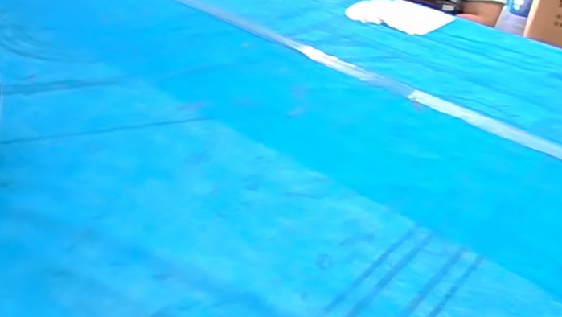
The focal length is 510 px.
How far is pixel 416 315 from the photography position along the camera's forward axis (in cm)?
45.7

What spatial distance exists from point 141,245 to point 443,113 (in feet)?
1.707

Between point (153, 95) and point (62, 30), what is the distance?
0.309 metres

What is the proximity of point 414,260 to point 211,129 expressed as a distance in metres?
0.334

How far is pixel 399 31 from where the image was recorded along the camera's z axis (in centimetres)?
113.1

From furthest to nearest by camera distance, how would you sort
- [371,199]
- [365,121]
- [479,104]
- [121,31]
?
[121,31] → [479,104] → [365,121] → [371,199]

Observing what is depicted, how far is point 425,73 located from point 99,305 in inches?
27.52

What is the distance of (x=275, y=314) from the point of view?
0.448 meters

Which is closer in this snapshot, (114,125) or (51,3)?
(114,125)

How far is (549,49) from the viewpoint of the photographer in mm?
1094

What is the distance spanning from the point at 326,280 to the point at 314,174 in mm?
178

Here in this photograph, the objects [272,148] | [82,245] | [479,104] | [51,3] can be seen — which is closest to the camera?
[82,245]

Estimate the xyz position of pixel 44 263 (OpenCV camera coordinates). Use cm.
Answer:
(-21.6, 9.8, 49.4)

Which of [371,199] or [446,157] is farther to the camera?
[446,157]

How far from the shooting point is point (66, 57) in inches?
36.13

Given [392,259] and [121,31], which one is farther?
[121,31]

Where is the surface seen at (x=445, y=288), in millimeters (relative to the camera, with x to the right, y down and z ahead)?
(162, 128, 488)

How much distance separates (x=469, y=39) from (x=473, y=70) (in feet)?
0.632

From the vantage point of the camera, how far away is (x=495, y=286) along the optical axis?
0.486 m

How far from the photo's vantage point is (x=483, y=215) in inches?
23.28

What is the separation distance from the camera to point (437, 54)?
3.346 feet

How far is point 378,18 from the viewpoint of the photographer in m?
1.189

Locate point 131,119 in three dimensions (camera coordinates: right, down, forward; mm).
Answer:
(-202, -52, 732)
